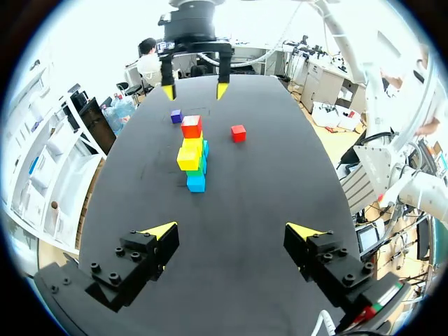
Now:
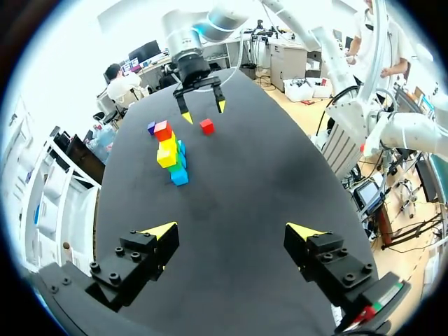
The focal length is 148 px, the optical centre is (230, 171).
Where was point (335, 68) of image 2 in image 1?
[375, 109]
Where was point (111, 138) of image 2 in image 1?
[129, 111]
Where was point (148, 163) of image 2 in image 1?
[163, 154]
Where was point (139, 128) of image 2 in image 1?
[161, 112]
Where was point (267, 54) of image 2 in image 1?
[304, 71]
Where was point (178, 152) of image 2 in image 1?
[202, 155]
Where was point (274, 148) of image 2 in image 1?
[303, 179]
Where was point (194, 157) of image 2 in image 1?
[216, 164]
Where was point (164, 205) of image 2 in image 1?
[171, 209]
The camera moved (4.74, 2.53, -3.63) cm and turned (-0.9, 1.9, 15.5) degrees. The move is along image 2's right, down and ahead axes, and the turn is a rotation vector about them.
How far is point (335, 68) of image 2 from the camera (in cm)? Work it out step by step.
In image 1: (375, 109)
Lens distortion: too large to triangulate
Depth by eye ≈ 38.2 cm
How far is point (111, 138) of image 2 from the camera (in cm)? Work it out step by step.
In image 1: (129, 111)
Lens distortion: too large to triangulate
Depth by eye ≈ 157.0 cm
